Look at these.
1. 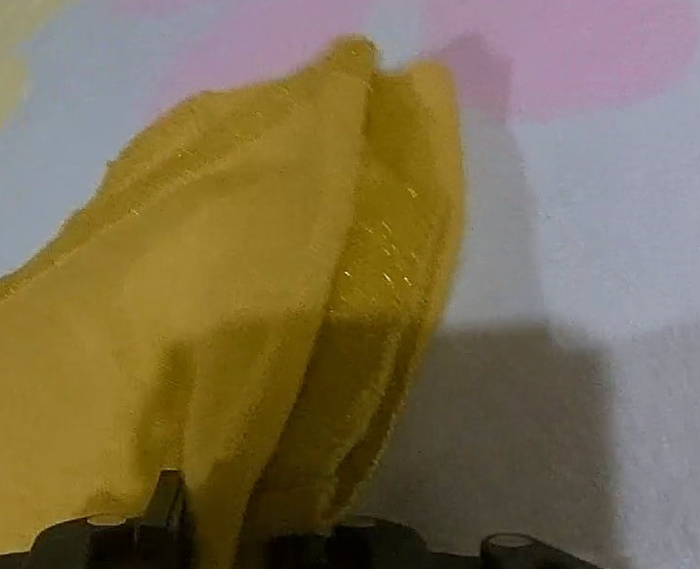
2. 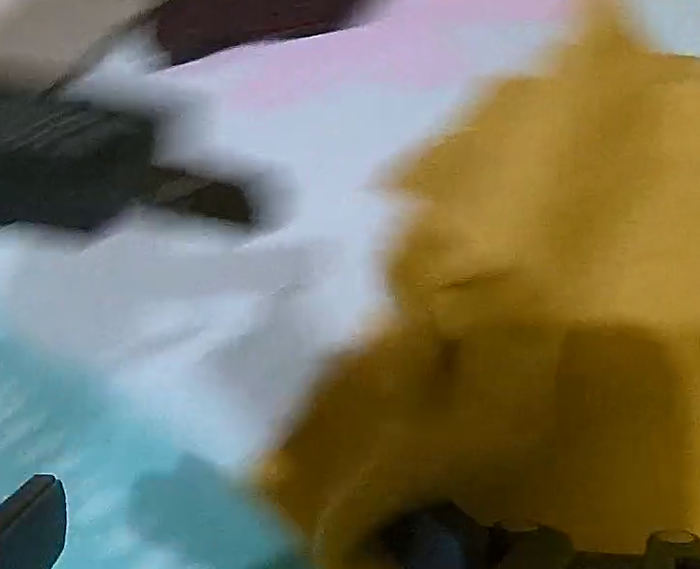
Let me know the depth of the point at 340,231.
11.3 in
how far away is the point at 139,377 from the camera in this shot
10.5 in
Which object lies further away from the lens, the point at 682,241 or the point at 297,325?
The point at 297,325
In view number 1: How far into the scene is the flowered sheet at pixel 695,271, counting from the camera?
5.0 in
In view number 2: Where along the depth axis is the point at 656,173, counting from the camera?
8.8 in
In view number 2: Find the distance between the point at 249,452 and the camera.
8.8 in
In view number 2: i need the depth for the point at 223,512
8.3 in
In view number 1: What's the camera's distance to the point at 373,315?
5.5 in
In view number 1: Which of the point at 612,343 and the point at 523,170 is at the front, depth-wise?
The point at 612,343
